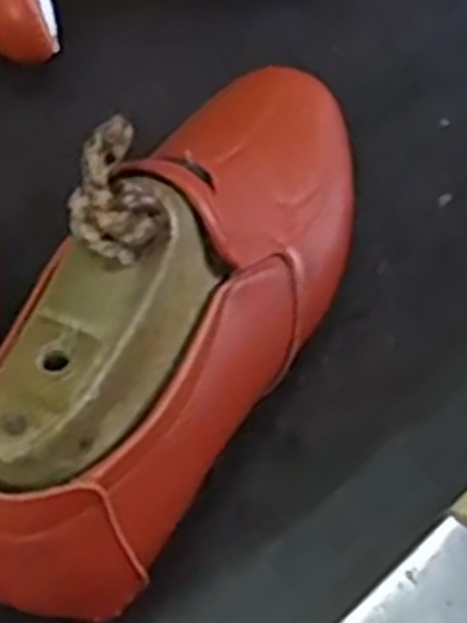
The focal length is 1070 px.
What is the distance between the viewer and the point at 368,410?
0.42 metres

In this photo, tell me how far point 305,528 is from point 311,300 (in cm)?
8.5

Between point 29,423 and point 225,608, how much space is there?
10.8 centimetres

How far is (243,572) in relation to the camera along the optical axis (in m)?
0.38

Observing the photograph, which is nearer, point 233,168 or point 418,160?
point 233,168

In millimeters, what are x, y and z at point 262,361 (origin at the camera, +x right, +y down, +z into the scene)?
(10, 18, 390)

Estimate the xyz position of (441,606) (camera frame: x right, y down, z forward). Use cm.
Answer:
(6.1, 8.6, 32.6)

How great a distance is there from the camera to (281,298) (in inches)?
15.87

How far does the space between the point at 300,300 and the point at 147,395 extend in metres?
0.09

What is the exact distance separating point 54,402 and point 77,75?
272mm

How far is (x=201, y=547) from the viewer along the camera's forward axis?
1.250 feet

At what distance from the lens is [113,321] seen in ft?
1.09

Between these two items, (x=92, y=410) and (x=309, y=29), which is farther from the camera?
(x=309, y=29)

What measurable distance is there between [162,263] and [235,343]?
49 mm

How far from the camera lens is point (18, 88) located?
0.53 meters

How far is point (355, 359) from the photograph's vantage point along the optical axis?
43.7 centimetres

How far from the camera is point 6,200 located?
495 mm

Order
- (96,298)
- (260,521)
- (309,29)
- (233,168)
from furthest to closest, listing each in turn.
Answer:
(309,29), (233,168), (260,521), (96,298)

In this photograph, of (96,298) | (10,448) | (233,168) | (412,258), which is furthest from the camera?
(412,258)

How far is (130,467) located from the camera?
0.33 meters

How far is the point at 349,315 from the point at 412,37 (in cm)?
19.5

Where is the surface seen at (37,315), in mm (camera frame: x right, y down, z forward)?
(-62, 1, 337)

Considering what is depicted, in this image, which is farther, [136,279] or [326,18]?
[326,18]
